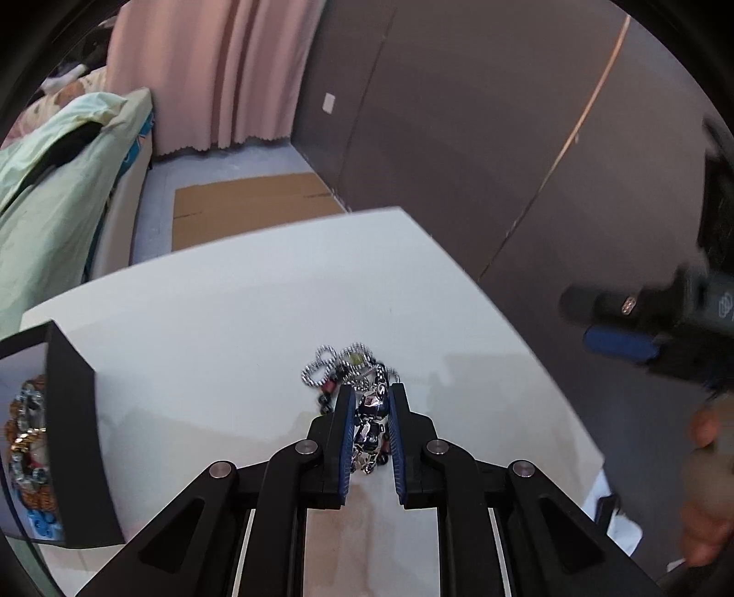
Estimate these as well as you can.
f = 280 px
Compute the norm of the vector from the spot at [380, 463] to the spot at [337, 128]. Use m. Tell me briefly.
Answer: ~1.218 m
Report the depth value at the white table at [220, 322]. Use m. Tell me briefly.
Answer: Maybe 0.177 m.
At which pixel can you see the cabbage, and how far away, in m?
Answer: No cabbage in view, so I can't say.
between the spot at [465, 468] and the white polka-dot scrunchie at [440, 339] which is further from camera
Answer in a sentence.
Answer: I can't tell, because I don't see any white polka-dot scrunchie.
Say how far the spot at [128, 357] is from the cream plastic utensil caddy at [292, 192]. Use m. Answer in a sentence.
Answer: I don't see a cream plastic utensil caddy.
